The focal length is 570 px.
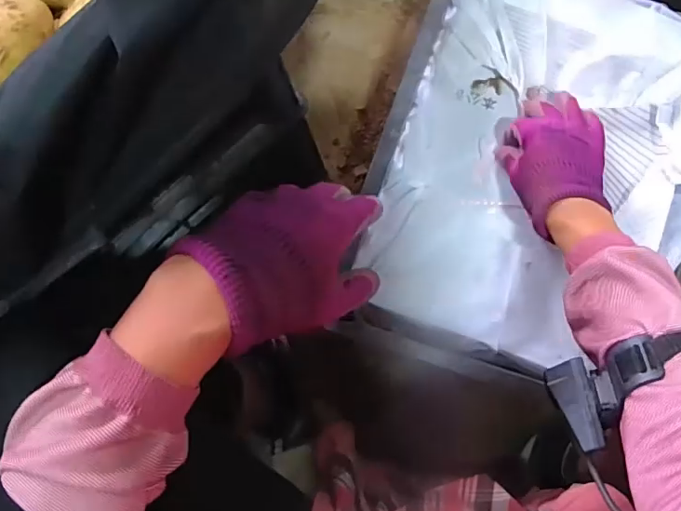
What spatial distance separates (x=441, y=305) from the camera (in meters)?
0.535

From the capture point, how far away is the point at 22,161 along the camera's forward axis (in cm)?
24.7

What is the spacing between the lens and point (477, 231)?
0.544 m

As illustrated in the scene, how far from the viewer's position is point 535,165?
463mm

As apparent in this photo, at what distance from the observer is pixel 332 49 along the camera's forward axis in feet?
2.655

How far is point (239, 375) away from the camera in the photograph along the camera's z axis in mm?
539

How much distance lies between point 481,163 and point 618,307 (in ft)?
0.791

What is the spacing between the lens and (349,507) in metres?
0.448

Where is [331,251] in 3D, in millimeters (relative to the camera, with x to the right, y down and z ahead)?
(-5, -2, 325)

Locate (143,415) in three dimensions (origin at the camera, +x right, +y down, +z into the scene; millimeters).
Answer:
(-94, 72, 250)

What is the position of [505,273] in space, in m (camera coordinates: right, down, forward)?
(0.156, 0.016, 0.528)

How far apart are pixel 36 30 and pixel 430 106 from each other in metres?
0.397

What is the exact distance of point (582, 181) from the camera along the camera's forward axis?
454 mm

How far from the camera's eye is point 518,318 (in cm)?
51.8
